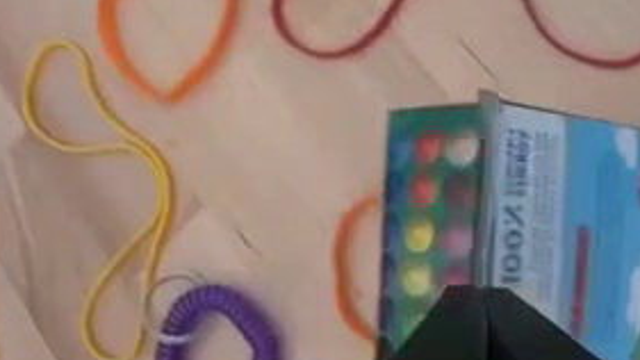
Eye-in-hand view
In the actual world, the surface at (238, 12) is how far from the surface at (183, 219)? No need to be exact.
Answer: about 76 millimeters
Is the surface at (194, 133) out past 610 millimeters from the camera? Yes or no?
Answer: no
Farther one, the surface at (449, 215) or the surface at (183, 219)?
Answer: the surface at (183, 219)
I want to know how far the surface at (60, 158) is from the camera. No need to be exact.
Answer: about 303 millimeters
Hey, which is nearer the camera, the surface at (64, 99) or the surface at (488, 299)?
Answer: the surface at (488, 299)
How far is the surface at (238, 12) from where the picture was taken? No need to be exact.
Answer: about 265 millimeters
